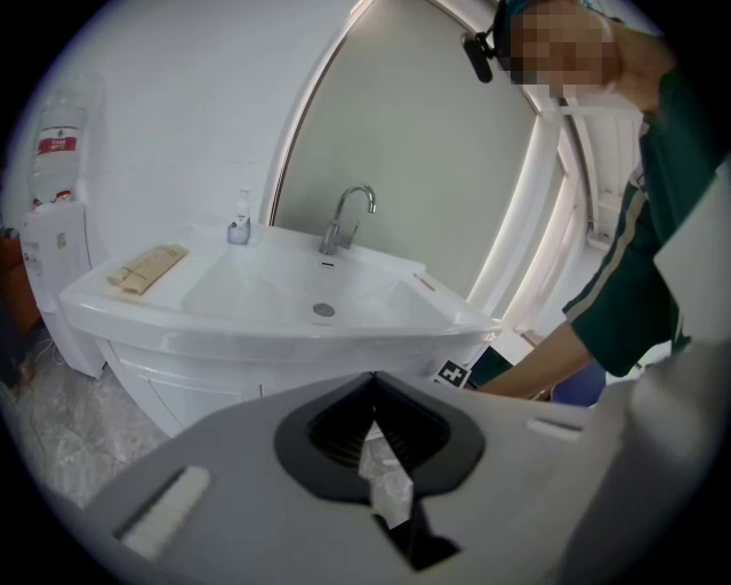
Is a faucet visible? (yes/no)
yes
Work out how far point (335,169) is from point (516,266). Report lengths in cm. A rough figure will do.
154 centimetres
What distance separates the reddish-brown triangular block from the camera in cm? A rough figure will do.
not in this picture
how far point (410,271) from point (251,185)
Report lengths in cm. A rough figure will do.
73 centimetres
